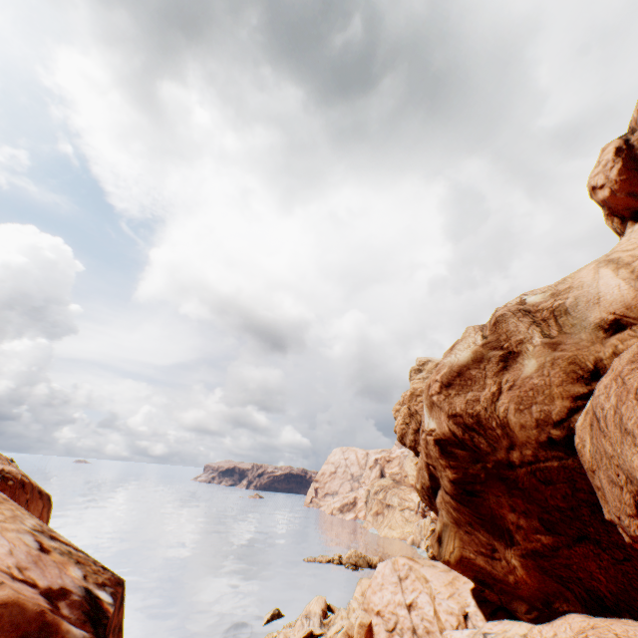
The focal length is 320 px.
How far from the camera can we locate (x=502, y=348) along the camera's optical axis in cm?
1641

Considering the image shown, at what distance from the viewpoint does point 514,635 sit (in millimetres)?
16016

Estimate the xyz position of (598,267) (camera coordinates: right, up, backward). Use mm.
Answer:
(11895, 2184, -13570)

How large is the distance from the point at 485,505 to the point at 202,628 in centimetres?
3749

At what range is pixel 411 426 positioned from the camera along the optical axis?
58688 mm

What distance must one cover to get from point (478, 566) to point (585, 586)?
490cm

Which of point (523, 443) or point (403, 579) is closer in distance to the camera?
point (523, 443)

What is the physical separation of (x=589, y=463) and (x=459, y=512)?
9115 mm

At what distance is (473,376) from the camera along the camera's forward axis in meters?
17.3

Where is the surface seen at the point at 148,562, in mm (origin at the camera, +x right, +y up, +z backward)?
(-29041, -41403, -54188)

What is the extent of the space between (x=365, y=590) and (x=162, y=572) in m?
39.2

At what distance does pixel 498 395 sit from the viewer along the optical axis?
52.3 feet

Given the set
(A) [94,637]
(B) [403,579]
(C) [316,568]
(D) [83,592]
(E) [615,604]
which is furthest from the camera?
(C) [316,568]

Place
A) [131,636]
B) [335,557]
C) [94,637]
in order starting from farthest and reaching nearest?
[335,557], [131,636], [94,637]

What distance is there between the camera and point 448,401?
58.7 ft

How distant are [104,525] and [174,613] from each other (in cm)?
5332

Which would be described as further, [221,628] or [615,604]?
[221,628]

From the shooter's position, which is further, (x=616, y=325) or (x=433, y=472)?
(x=433, y=472)

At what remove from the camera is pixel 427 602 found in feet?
76.9

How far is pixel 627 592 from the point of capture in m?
13.8

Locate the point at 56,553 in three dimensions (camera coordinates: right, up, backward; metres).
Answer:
(-5.92, -5.29, -7.19)

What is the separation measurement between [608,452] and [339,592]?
54.5m

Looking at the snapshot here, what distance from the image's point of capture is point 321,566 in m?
60.8
